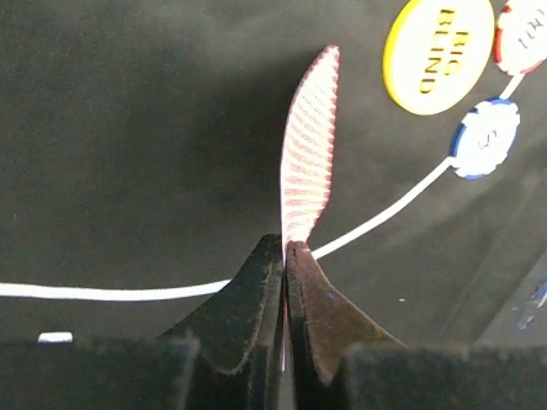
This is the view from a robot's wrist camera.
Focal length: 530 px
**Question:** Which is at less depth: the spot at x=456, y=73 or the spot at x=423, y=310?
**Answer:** The spot at x=456, y=73.

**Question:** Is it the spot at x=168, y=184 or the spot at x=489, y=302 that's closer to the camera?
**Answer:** The spot at x=168, y=184.

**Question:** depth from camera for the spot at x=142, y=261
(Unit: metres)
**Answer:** 0.185 meters.

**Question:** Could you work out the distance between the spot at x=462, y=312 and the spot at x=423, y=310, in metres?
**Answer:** 0.038 meters.

